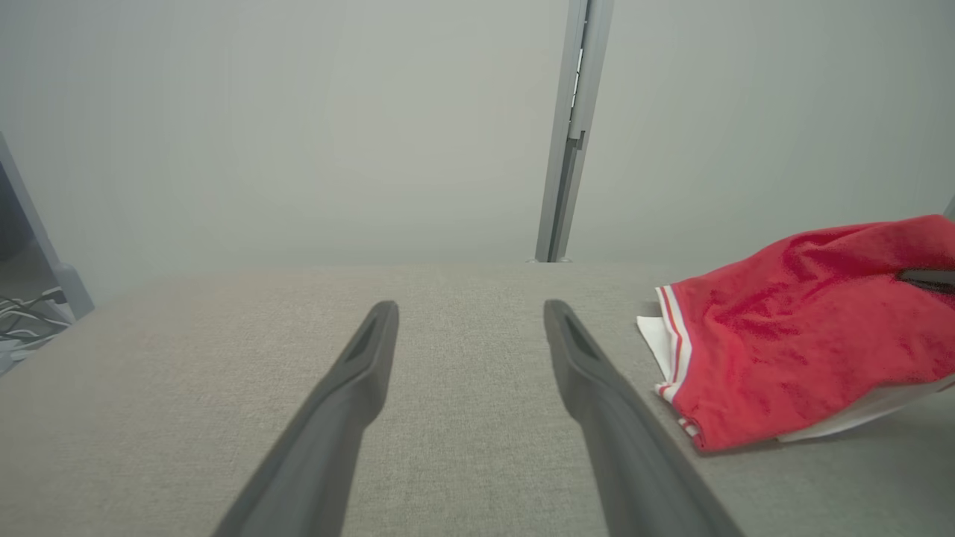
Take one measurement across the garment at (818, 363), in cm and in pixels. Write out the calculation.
Real span ≈ 14.0 cm
Opposite edges: (786, 238), (837, 433)
Apparent span = √((837 - 786)² + (433 - 238)²) = 202 px
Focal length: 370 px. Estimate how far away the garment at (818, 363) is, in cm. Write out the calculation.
Depth = focal length × real span / apparent span = 370 × 14.0 / 202 = 25.6 cm
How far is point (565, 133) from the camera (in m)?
0.681
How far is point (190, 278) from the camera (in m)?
0.408
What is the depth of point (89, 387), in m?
0.254
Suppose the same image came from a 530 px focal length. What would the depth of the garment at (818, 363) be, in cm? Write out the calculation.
Depth = focal length × real span / apparent span = 530 × 14.0 / 202 = 36.7 cm
